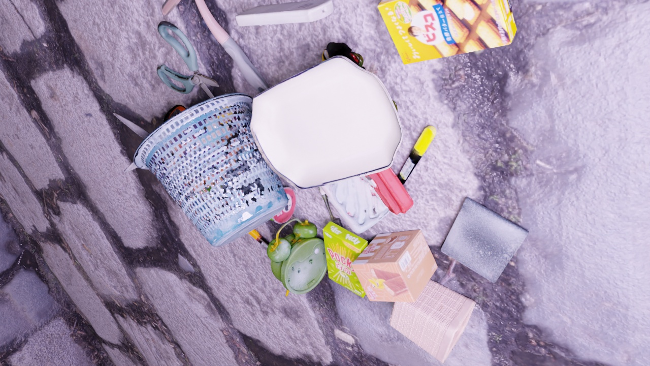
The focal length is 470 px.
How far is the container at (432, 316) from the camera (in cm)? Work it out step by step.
Edge pixels: (394, 302), (457, 341)
Real size parallel to the image plane ~ 12.5 cm
Apparent size = sqrt((457 - 394)**2 + (341 - 302)**2) = 74 px
Depth = focal length * real size / apparent size = 470 * 12.5 / 74 = 79.4 cm
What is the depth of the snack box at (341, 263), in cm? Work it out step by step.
Edge pixels: (329, 222), (363, 297)
Real size parallel to the image plane ~ 15.4 cm
Apparent size = sqrt((363 - 329)**2 + (297 - 222)**2) = 82 px
Depth = focal length * real size / apparent size = 470 * 15.4 / 82 = 88.3 cm
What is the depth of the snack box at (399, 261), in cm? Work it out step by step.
Edge pixels: (351, 266), (437, 266)
Real size parallel to the image plane ~ 14.3 cm
Apparent size = 437 - 351 = 86 px
Depth = focal length * real size / apparent size = 470 * 14.3 / 86 = 78.2 cm
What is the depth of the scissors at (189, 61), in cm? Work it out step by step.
Edge pixels: (161, 22), (212, 97)
Real size parallel to the image plane ~ 17.3 cm
Apparent size = sqrt((212 - 161)**2 + (97 - 22)**2) = 91 px
Depth = focal length * real size / apparent size = 470 * 17.3 / 91 = 89.4 cm
